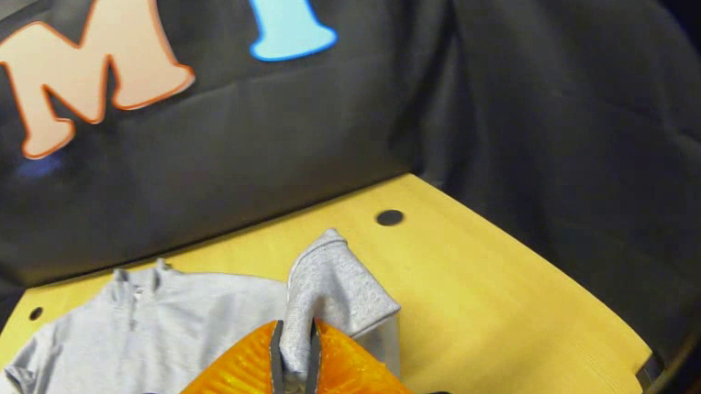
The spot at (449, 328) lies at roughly 12.1 in from the camera.
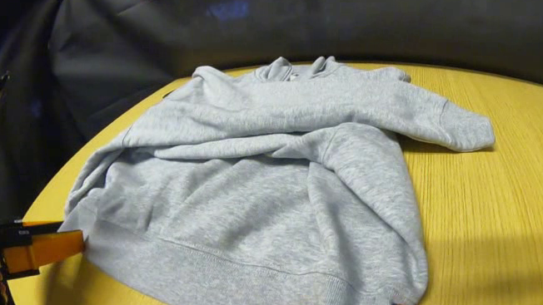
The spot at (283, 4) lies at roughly 18.9 in from the camera.
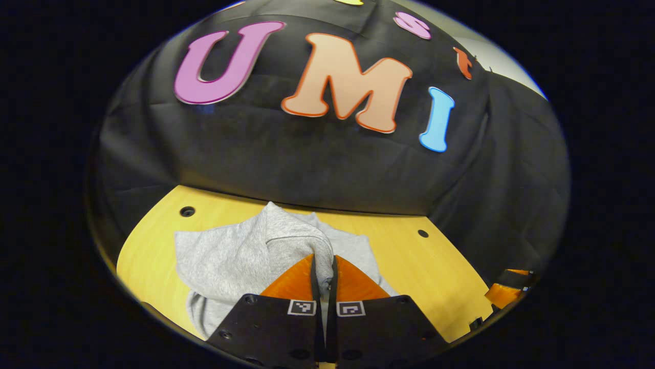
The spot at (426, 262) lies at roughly 15.8 in from the camera.
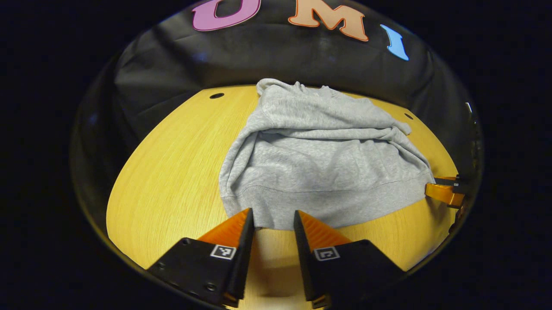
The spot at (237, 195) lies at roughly 5.9 in from the camera.
